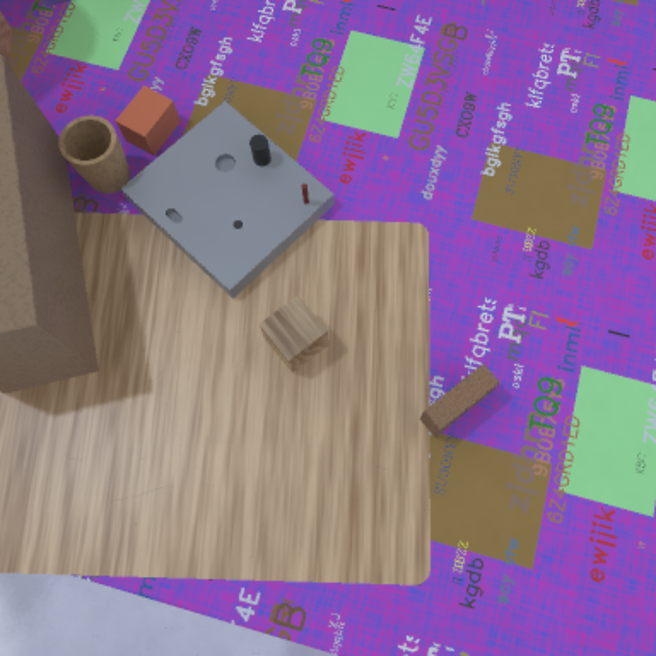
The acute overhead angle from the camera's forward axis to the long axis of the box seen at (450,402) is 57°.
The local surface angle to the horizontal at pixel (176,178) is 0°.
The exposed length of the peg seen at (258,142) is 1 inch.
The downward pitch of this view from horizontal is 72°.
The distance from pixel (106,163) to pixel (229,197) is 4 inches.
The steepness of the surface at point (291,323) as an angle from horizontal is 0°.
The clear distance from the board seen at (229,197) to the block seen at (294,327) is 2 inches.
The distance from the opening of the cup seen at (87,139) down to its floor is 2 inches.
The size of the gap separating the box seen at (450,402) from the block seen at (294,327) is 4 inches.
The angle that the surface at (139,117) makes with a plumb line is 90°.
